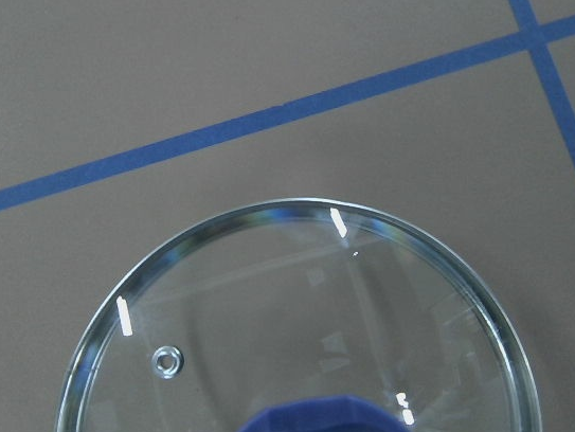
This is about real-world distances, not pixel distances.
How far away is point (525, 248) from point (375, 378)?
97 mm

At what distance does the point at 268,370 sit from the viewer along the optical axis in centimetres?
23.4

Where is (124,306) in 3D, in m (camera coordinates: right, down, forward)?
(-0.069, 0.038, 0.207)

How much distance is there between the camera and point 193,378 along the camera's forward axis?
23.0 centimetres

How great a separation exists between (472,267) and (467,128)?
69mm

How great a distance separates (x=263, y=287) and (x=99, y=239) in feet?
0.282

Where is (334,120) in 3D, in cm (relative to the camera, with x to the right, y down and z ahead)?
(2.4, -4.9, 24.9)

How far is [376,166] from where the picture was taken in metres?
0.247

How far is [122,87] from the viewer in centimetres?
25.0

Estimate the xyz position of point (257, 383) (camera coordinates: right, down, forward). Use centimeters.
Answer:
(-1.4, 7.9, 23.3)

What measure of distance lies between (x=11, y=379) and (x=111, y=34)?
0.592 feet

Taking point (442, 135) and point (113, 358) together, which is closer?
point (113, 358)

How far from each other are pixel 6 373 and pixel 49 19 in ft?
0.594

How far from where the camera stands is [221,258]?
9.11 inches

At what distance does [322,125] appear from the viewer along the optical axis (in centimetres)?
24.8

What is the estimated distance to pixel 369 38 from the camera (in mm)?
252

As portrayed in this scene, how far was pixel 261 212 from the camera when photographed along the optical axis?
210mm

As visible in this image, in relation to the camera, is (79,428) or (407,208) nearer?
(79,428)

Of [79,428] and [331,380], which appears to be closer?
[79,428]

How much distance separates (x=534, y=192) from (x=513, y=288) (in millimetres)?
49

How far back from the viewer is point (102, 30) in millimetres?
253
